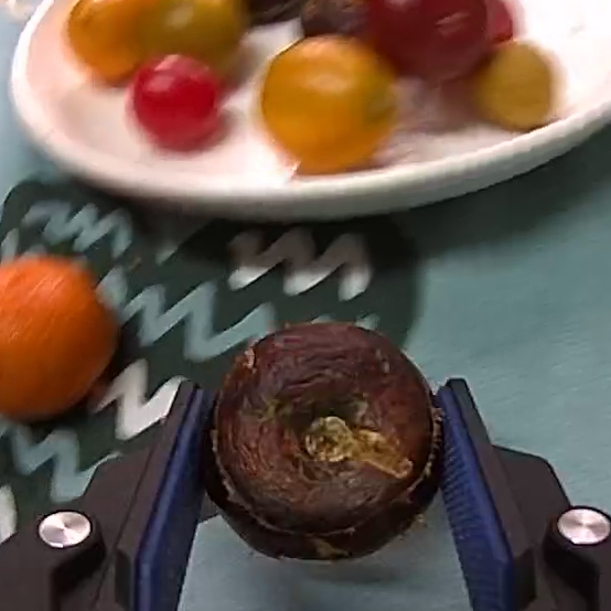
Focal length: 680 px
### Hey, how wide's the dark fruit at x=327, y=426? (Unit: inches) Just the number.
1.5

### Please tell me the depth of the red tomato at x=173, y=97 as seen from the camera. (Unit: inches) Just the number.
8.0

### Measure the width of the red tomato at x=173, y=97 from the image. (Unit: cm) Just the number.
2.9

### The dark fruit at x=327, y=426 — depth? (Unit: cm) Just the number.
10.7

